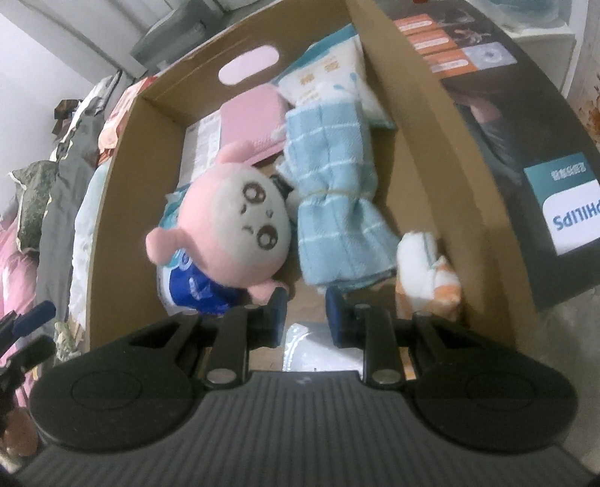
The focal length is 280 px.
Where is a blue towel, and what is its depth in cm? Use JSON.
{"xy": [347, 245], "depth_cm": 16.9}
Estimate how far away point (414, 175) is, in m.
0.205
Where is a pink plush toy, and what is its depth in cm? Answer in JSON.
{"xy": [232, 227], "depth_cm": 16.7}
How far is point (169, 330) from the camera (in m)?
0.076
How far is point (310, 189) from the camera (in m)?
0.194
